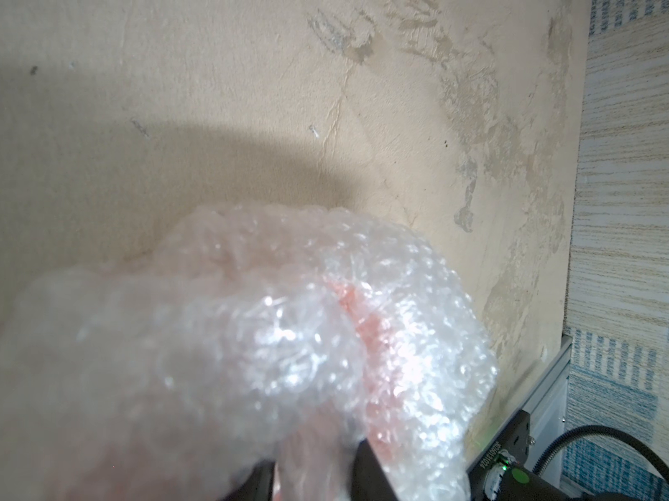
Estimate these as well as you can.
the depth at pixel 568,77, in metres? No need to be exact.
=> 0.35 m
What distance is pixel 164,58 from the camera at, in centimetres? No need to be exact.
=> 9 cm
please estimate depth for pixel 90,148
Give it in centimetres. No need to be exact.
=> 8 cm
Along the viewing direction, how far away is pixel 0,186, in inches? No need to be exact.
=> 3 in
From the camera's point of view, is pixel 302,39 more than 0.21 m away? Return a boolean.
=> false
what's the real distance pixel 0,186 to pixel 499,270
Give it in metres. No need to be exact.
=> 0.36 m
